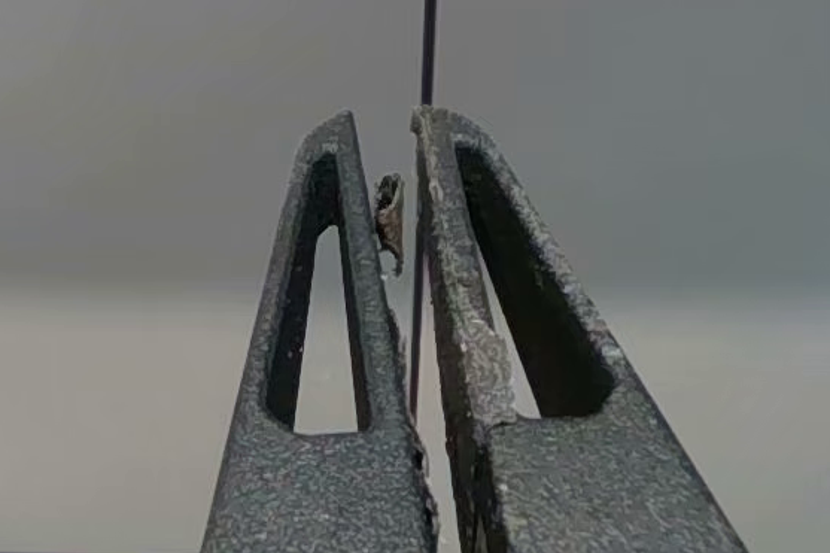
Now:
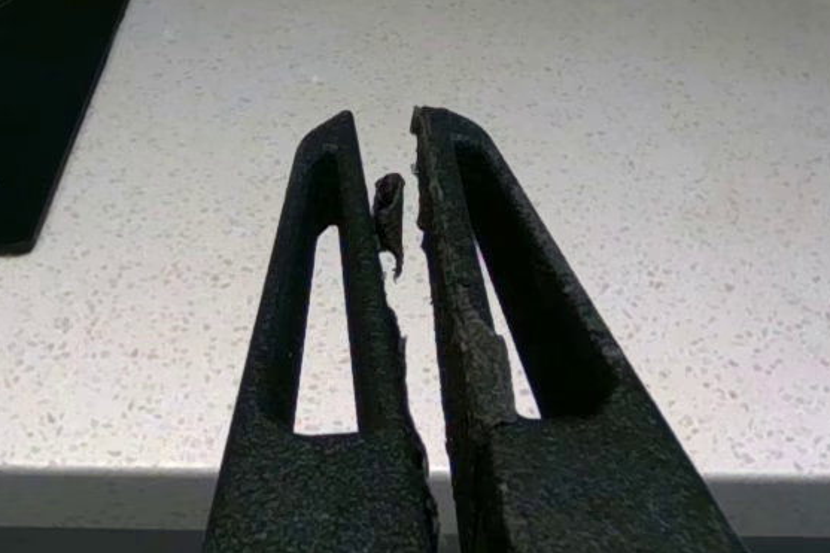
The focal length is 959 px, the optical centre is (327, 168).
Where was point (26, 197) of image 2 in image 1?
out of view
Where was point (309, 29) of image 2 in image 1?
out of view
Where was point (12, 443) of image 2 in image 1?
out of view
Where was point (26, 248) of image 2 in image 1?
out of view
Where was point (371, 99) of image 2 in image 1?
out of view
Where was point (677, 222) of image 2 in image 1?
out of view
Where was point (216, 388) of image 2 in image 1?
out of view
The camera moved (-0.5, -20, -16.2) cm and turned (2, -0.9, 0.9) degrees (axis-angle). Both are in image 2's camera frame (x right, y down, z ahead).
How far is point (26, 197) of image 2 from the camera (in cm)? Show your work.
Same point in image 1: out of view, so can't triangulate
Estimated depth ≈ 40.8 cm
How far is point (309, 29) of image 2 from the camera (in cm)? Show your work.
Same point in image 1: out of view, so can't triangulate
Estimated depth ≈ 51.8 cm
